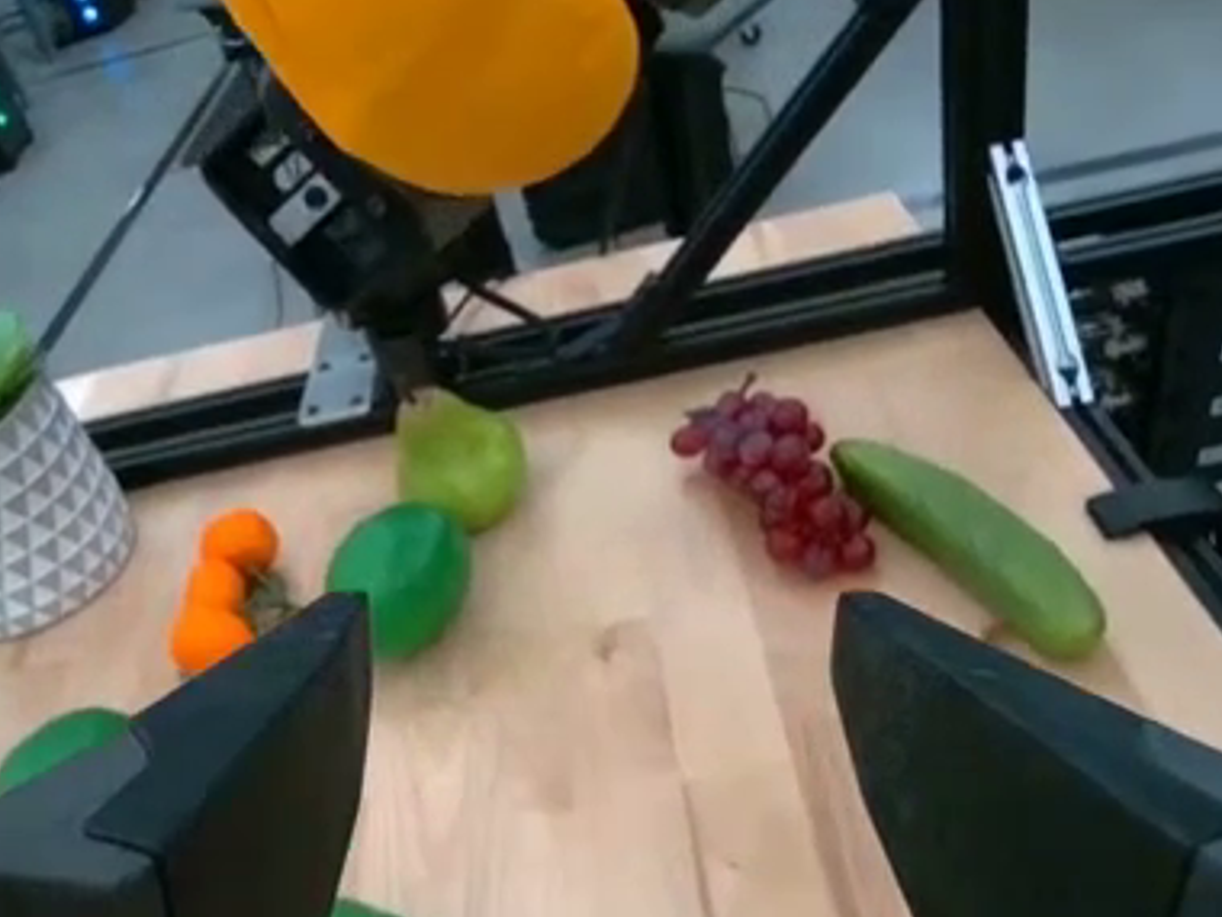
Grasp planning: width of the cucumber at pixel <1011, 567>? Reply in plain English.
3.9 centimeters, roughly.
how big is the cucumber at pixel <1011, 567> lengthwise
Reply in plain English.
I make the cucumber at pixel <1011, 567> about 14.7 centimeters.
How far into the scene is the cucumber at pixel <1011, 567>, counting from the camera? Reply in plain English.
The cucumber at pixel <1011, 567> sits about 44.4 centimeters away.
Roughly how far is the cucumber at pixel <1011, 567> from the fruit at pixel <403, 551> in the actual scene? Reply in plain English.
approx 27.3 centimeters
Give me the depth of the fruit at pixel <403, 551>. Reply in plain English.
It's roughly 50.3 centimeters from the lens.
